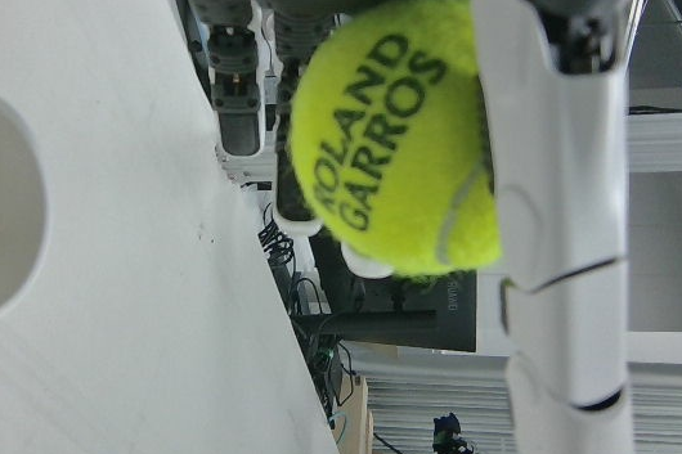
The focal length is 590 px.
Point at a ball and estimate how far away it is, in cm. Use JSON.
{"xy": [395, 136], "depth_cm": 10.0}
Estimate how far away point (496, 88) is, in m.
0.08
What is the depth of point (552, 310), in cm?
8.3
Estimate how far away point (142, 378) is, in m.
0.55
